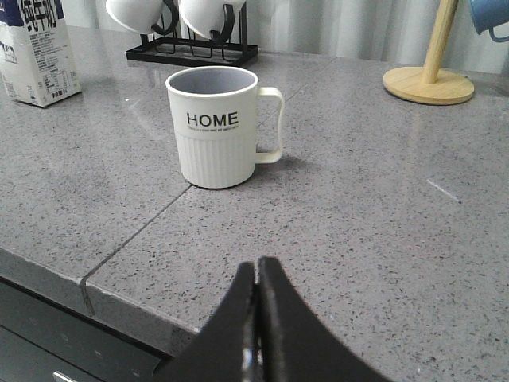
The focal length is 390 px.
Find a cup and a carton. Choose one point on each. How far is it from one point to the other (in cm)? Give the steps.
Cup: pixel (212, 99), depth ≈ 32.3 cm
Carton: pixel (37, 68), depth ≈ 52.1 cm
Offset across the image ≈ 26.3 cm
Depth offset = 52.1 - 32.3 = 19.8 cm
Straight-line distance = √(offset across the image² + depth offset²) = √(26.3² + 19.8²) = 32.9 cm
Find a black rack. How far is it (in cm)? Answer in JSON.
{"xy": [172, 49], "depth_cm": 77.5}
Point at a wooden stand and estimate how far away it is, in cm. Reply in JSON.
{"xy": [432, 85], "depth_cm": 57.6}
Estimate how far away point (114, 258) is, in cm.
30.3
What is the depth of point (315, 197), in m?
0.367
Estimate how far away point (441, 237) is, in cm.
32.1
